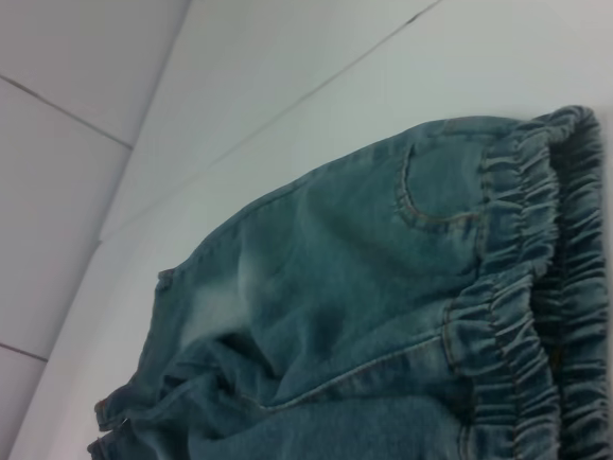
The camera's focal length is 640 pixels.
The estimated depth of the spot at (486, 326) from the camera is 27.5 centimeters.
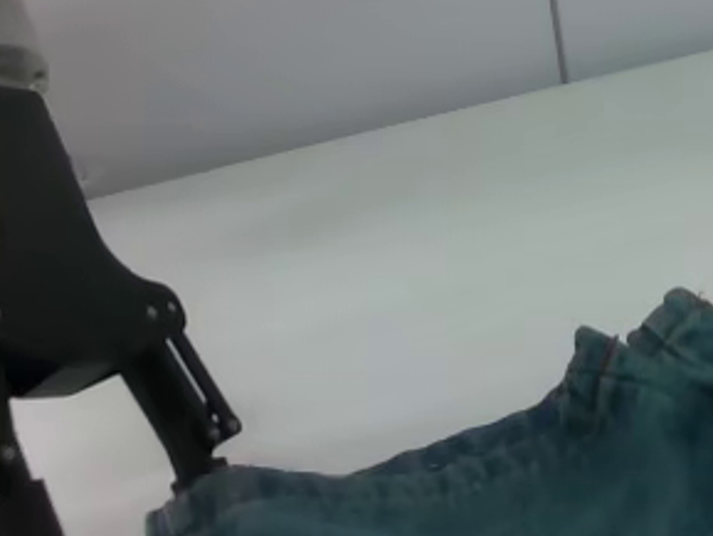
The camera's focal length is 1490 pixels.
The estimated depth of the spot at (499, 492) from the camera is 44.1 centimeters.
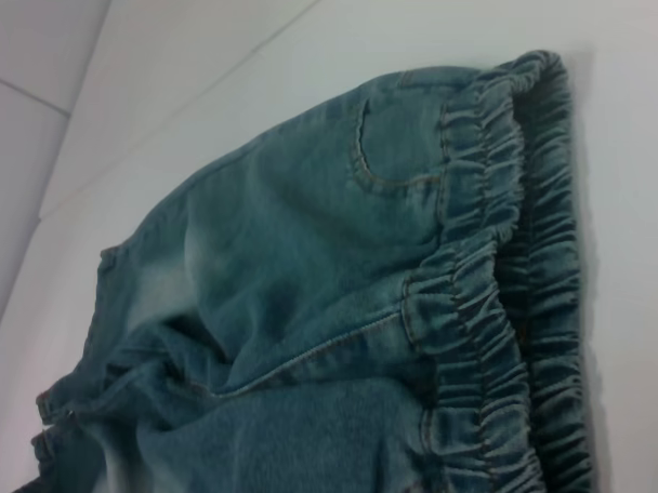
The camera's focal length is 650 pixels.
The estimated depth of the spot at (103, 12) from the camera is 113.8 centimeters.
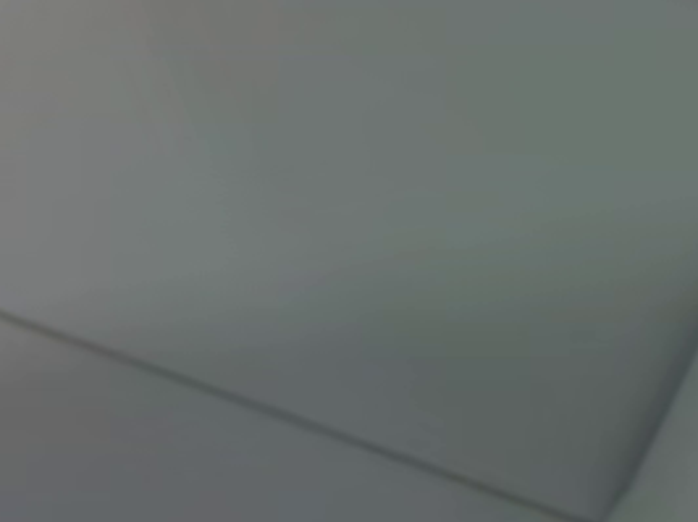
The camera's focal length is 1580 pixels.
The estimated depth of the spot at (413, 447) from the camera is 107.2 centimeters.
